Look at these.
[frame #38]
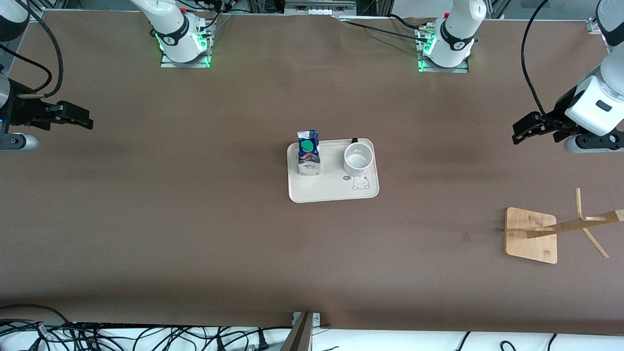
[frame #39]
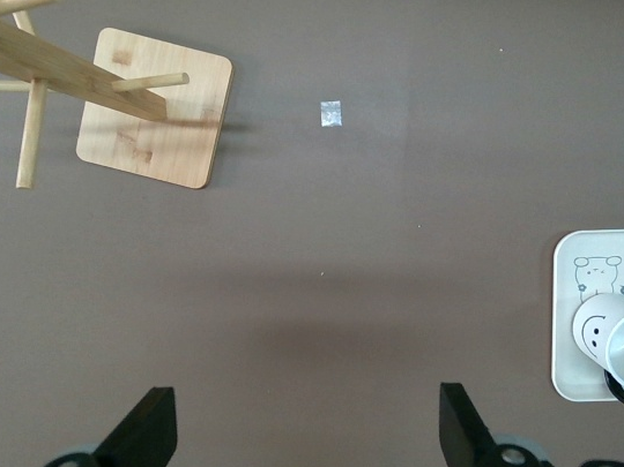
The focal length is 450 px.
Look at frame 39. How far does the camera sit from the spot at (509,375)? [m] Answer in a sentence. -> The spot at (509,375) appears at a camera distance of 0.558 metres.
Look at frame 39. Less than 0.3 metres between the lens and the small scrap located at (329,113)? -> no
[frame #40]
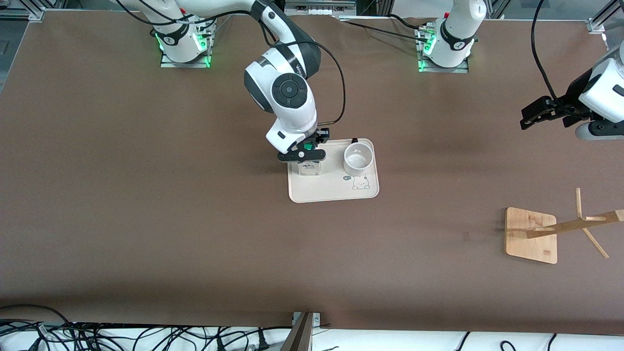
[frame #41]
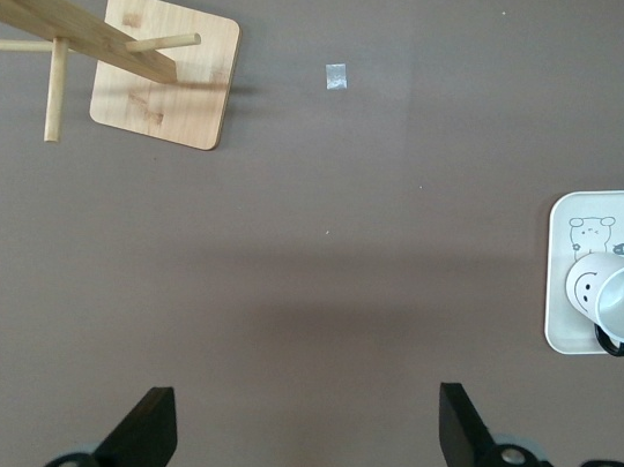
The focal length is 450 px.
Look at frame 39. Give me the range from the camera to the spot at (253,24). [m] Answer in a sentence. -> From where the picture was taken, the spot at (253,24) is about 0.532 metres away.
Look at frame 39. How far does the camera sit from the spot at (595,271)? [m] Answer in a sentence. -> The camera is separated from the spot at (595,271) by 0.536 metres.
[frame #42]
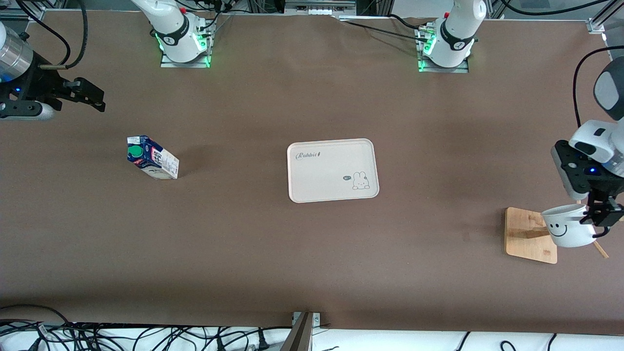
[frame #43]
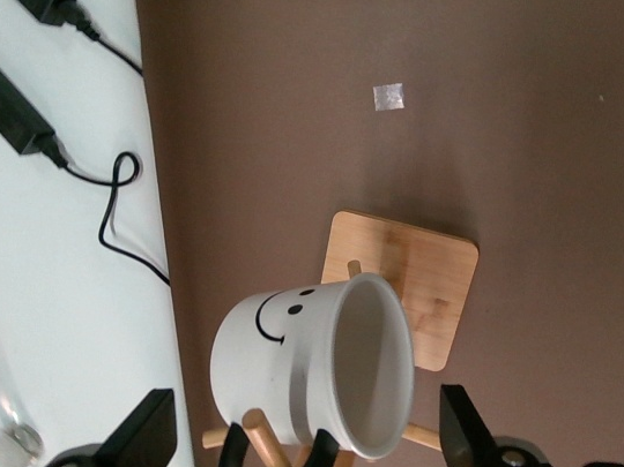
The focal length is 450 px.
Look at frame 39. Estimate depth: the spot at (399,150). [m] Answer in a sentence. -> From where the picture was taken, the spot at (399,150) is about 0.538 metres away.
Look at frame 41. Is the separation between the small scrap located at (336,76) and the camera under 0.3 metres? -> no
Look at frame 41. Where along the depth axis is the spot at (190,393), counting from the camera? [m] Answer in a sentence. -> The depth of the spot at (190,393) is 0.636 metres.
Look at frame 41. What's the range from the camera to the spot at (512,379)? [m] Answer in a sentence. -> The distance between the lens and the spot at (512,379) is 0.600 metres.
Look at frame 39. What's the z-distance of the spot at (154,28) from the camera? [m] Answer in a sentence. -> The spot at (154,28) sits 0.540 metres from the camera.
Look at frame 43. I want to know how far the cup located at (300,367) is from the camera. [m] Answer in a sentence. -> Looking through the camera, the cup located at (300,367) is about 0.206 metres away.
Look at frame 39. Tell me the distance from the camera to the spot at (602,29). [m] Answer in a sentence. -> The distance from the camera to the spot at (602,29) is 0.506 metres.
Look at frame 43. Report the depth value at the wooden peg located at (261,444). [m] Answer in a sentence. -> The wooden peg located at (261,444) sits 0.185 metres from the camera.
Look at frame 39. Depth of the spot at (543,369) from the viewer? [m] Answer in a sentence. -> The z-distance from the camera to the spot at (543,369) is 0.555 metres.
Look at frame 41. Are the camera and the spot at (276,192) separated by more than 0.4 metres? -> yes
